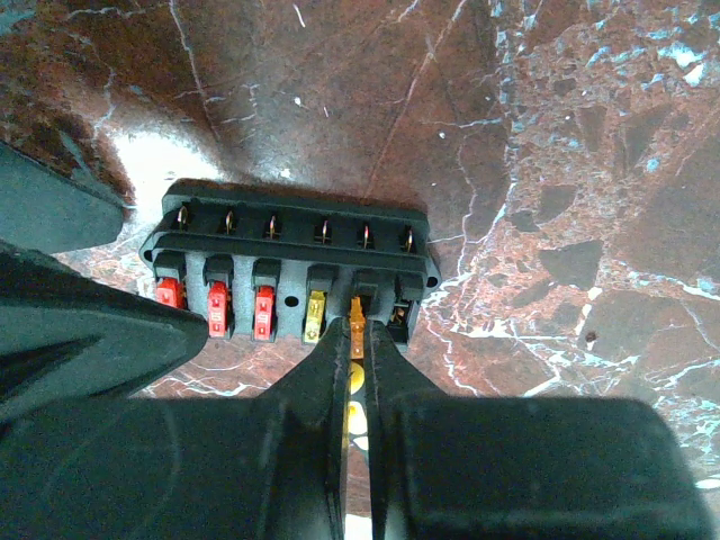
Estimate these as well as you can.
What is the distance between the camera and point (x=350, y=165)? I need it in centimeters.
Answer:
15.2 centimeters
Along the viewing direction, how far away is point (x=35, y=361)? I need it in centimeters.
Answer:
8.6 centimeters
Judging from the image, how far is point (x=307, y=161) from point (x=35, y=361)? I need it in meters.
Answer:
0.096 meters
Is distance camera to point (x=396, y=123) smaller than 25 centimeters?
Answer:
yes
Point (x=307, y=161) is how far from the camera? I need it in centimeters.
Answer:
15.0 centimeters
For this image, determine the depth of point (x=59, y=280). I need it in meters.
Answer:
0.084 meters
